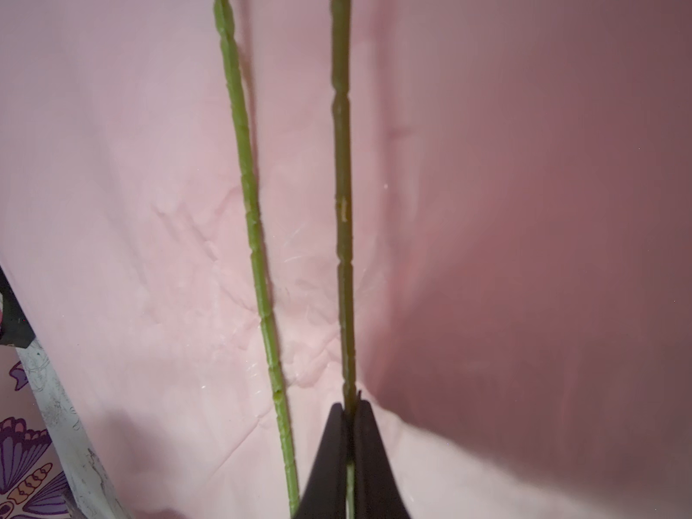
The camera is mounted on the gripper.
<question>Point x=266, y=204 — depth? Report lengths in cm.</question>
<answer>It's about 11.0 centimetres away.</answer>
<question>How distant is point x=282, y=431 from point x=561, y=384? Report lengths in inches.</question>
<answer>Best guess: 4.6 inches.</answer>
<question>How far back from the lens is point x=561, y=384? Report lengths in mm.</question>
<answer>Its depth is about 77 millimetres.</answer>
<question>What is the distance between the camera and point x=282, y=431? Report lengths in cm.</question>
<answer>Point x=282, y=431 sits about 14.1 centimetres away.</answer>
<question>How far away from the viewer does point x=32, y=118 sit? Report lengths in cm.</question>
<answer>The camera is 19.2 centimetres from point x=32, y=118.</answer>
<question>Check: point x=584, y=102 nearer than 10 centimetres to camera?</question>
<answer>yes</answer>
